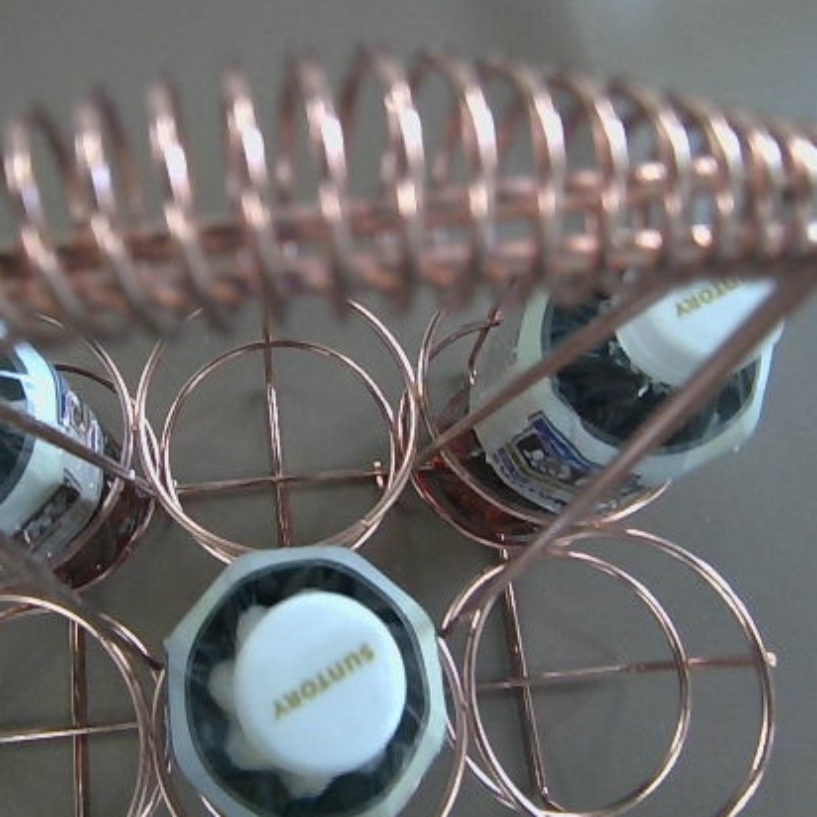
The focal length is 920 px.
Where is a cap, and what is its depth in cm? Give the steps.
Location: (322, 679)
Edge pixels: (320, 591), (320, 776)
Size in the image = 776 - 591 = 185 px
Physical size ≈ 3.1 cm
Depth = focal length · physical size / size in the image = 920 · 3.1 / 185 = 15.4 cm
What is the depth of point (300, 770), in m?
0.157
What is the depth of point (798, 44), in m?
0.459
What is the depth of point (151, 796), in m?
0.347
